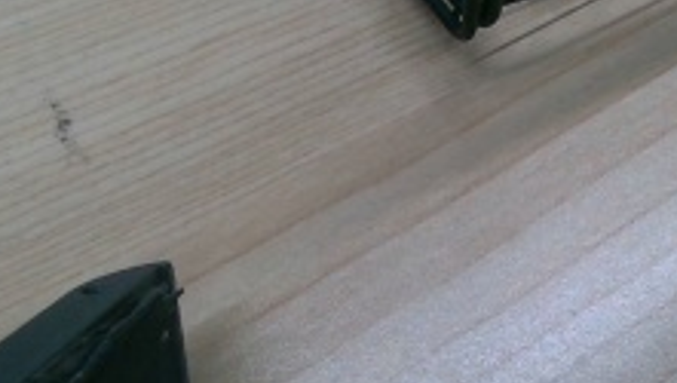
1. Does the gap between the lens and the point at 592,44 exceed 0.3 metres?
no
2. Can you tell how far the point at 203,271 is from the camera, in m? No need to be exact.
0.11 metres
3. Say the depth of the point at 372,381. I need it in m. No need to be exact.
0.10 metres
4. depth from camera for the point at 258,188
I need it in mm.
116 millimetres
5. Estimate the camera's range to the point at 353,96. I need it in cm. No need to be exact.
12 centimetres
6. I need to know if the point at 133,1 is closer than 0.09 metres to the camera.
no
